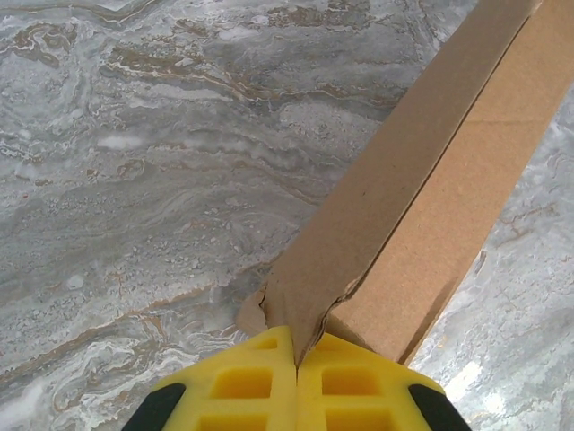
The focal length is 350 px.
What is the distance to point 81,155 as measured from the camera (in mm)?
276

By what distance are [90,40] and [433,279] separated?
349 mm

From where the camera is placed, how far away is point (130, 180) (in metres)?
0.28

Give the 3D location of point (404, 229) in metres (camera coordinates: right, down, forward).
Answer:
(0.033, 0.004, 0.104)

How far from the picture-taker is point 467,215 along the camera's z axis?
11.9 cm

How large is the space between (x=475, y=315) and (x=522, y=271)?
6.6cm

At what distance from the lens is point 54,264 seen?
247mm

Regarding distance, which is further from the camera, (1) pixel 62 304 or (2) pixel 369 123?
(2) pixel 369 123

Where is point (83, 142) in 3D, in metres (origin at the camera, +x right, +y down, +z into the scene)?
(-0.167, -0.059, 0.280)

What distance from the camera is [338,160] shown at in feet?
1.04

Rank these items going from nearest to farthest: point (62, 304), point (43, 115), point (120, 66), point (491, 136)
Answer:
point (491, 136)
point (62, 304)
point (43, 115)
point (120, 66)

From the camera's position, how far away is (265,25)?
352 millimetres

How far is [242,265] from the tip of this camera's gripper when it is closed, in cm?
18.2

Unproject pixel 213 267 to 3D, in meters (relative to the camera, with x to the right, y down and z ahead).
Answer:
(-0.059, 0.039, 0.266)

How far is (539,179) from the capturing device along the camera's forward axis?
35.0 centimetres

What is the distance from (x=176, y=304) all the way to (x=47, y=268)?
0.09 meters

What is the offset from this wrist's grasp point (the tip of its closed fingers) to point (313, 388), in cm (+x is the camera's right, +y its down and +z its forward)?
(0.3, -0.5, -3.1)

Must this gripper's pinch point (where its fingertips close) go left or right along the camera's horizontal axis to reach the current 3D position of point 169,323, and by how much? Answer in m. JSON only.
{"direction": "left", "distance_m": 0.088}

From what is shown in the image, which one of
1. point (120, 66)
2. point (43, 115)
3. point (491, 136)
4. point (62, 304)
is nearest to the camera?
point (491, 136)

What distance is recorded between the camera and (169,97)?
0.31m

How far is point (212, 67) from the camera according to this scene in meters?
0.33

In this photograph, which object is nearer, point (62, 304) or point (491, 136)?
point (491, 136)

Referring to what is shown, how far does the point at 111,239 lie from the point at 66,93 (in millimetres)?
135

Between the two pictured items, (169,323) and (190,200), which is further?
(190,200)

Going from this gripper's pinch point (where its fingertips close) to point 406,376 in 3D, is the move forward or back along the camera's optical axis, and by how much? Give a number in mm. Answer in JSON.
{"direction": "back", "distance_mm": 28}

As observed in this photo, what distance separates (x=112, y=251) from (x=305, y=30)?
281 millimetres

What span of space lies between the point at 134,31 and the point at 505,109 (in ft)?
1.06
